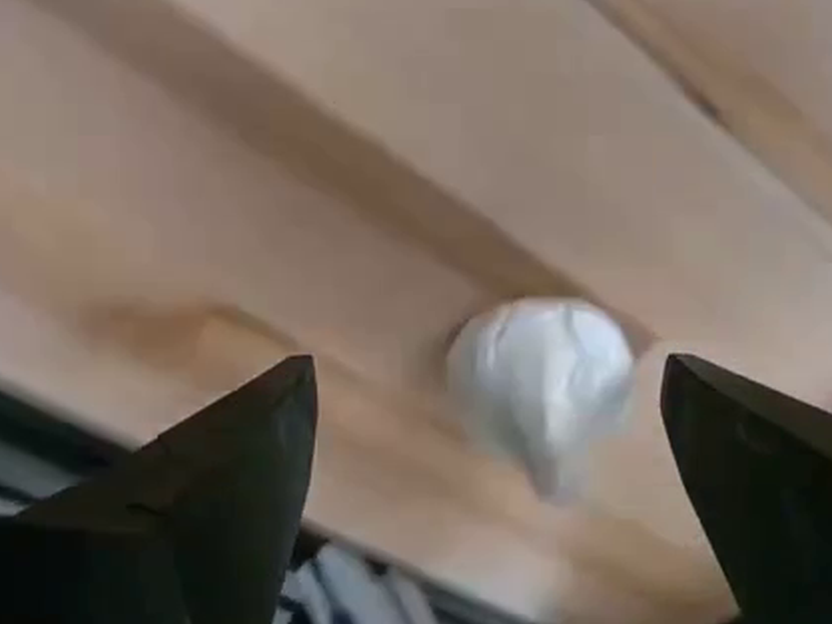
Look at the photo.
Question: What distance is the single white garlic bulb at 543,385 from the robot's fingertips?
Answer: 0.7 cm

